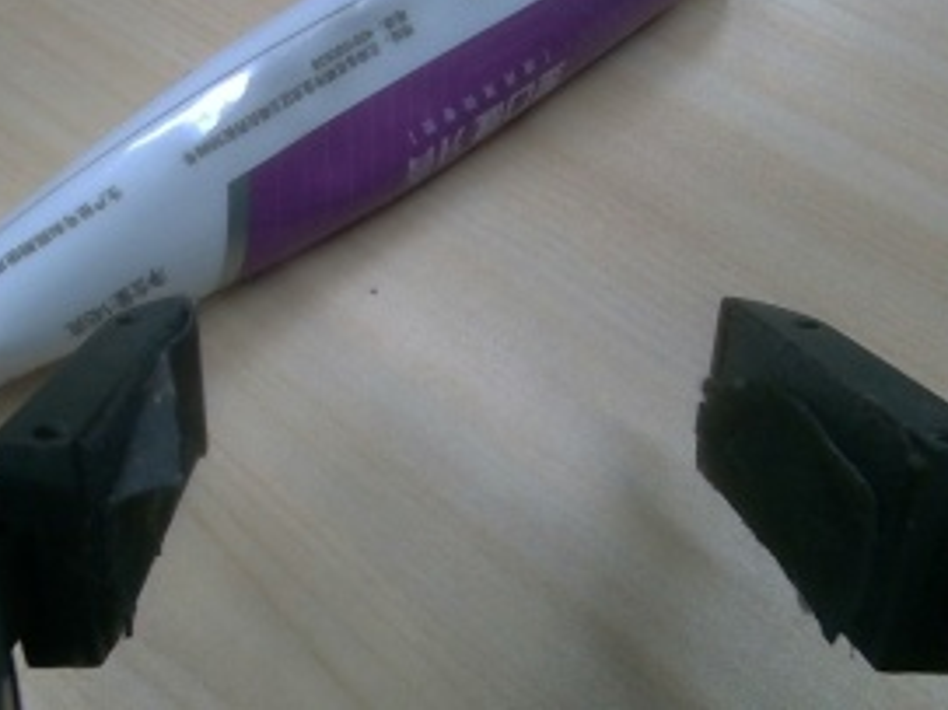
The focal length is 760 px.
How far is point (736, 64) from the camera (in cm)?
15.6
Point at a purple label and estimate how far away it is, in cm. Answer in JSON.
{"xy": [355, 162], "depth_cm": 12.9}
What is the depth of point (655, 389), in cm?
12.9
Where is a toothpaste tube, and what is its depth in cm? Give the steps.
Pixel: (341, 106)
Edges: (195, 73), (300, 247)
Apparent size = √((300 − 195)² + (247 − 73)²) = 203 px
Actual size ≈ 3.3 cm
Depth = focal length × actual size / apparent size = 760 × 3.3 / 203 = 12.4 cm
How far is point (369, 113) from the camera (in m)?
0.128
